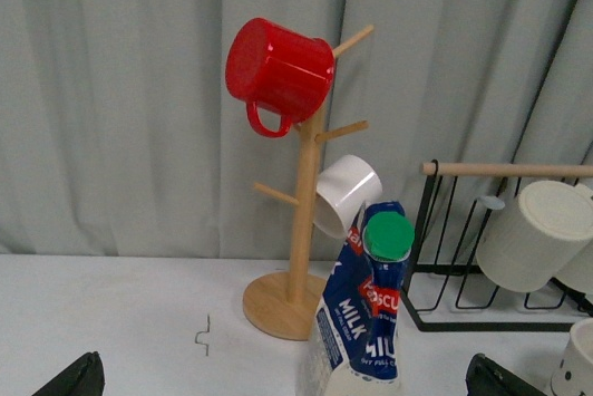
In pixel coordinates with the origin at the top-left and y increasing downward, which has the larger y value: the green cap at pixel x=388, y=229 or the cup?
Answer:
the green cap
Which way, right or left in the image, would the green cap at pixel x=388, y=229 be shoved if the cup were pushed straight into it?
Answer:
right
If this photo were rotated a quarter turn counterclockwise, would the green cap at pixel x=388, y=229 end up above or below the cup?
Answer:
above
